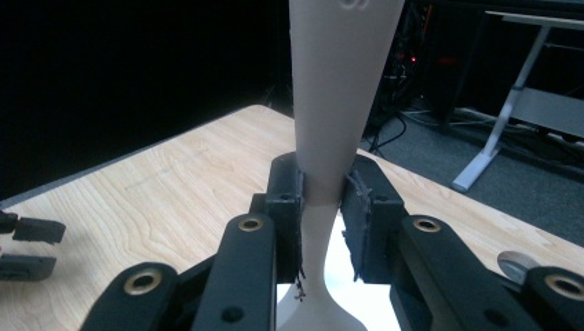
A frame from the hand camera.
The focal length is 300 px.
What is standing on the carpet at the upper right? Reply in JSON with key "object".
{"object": "light grey metal furniture leg"}
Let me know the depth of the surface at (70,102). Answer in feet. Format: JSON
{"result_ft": 3.9}
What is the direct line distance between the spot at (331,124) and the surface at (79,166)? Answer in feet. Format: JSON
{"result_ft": 5.2}
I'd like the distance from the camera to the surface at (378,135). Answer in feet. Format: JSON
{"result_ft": 5.8}
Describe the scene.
A black gripper holds a pale, smooth object over a light wood-grain tabletop, with the tips of another dark gripper or tool at the left edge. Behind the table are a dark grey carpet, some cables and a light-coloured metal furniture leg. The upper left of the background is very dark.
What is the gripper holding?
It is gripping a smooth, pale object that narrows between the jaws and flares out below them.
